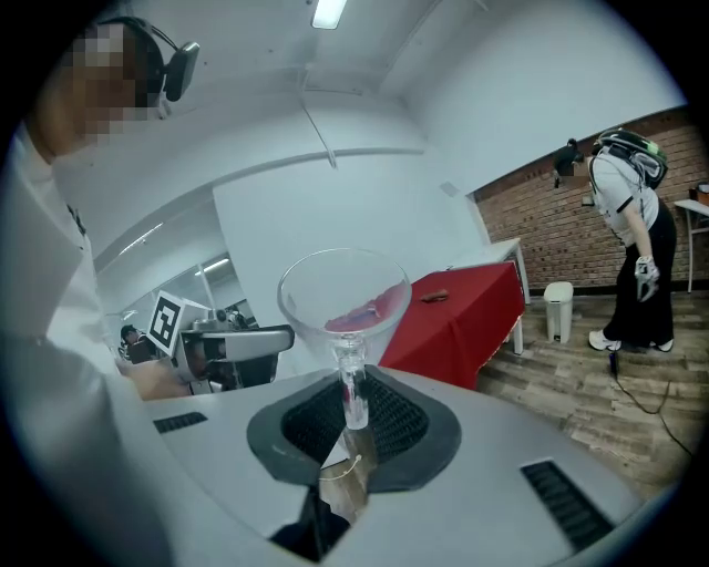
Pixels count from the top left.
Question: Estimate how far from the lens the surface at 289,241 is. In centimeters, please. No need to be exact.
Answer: around 117 cm

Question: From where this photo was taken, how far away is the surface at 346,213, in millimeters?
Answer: around 1340 mm

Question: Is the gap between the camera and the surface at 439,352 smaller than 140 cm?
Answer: yep

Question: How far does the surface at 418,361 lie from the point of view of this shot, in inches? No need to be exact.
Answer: around 21 in

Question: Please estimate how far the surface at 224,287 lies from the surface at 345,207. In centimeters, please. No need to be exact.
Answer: around 436 cm

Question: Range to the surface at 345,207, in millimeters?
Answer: around 1339 mm

